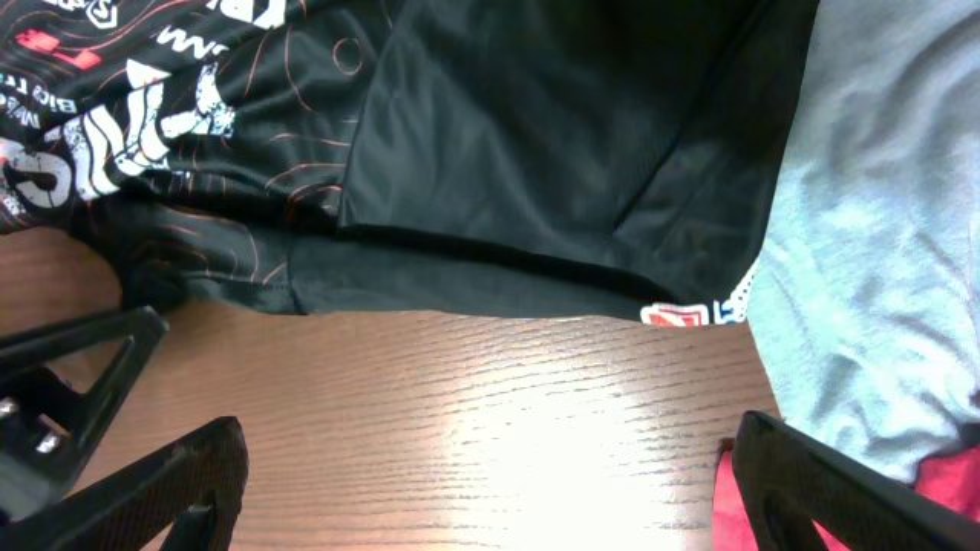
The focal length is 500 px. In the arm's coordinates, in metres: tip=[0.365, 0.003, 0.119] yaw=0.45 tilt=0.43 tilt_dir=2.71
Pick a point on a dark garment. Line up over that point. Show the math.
Dark garment: at (498, 158)
Where the gripper would land: (569, 325)
Error right in the image ~ -0.032 m
Error up in the image ~ 0.073 m
Image right, in the arm's axes = (cos(yaw), sin(yaw)) = (cos(0.45), sin(0.45)) = (0.900, 0.435)
Image up, in the arm's axes = (-sin(yaw), cos(yaw)) = (-0.435, 0.900)
Move = error right * image right + error up * image up = -0.032 * (0.900, 0.435) + 0.073 * (-0.435, 0.900) = (-0.061, 0.052) m
New position = tip + move = (0.365, 0.003) + (-0.061, 0.052) = (0.304, 0.055) m
Distance to move = sqrt((-0.061)**2 + 0.052**2) = 0.080 m
Lined up before the move (within 0.02 m)? 0.080 >= 0.02, so no
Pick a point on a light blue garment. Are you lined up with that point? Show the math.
Light blue garment: at (865, 300)
Where the gripper would land: (569, 325)
Error right in the image ~ 0.111 m
Error up in the image ~ 0.018 m
Image right, in the arm's axes = (cos(yaw), sin(yaw)) = (cos(0.45), sin(0.45)) = (0.900, 0.435)
Image up, in the arm's axes = (-sin(yaw), cos(yaw)) = (-0.435, 0.900)
Move = error right * image right + error up * image up = 0.111 * (0.900, 0.435) + 0.018 * (-0.435, 0.900) = (0.092, 0.064) m
New position = tip + move = (0.365, 0.003) + (0.092, 0.064) = (0.457, 0.067) m
Distance to move = sqrt(0.092**2 + 0.064**2) = 0.112 m
Lined up (within 0.02 m)? 0.112 >= 0.02, so no
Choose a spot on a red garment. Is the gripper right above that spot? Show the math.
Red garment: at (947, 484)
Where the gripper would land: (569, 325)
Error right in the image ~ 0.136 m
Error up in the image ~ -0.046 m
Image right, in the arm's axes = (cos(yaw), sin(yaw)) = (cos(0.45), sin(0.45)) = (0.900, 0.435)
Image up, in the arm's axes = (-sin(yaw), cos(yaw)) = (-0.435, 0.900)
Move = error right * image right + error up * image up = 0.136 * (0.900, 0.435) + (-0.046) * (-0.435, 0.900) = (0.142, 0.018) m
New position = tip + move = (0.365, 0.003) + (0.142, 0.018) = (0.507, 0.021) m
Distance to move = sqrt(0.142**2 + 0.018**2) = 0.143 m
Lined up (within 0.02 m)? 0.143 >= 0.02, so no
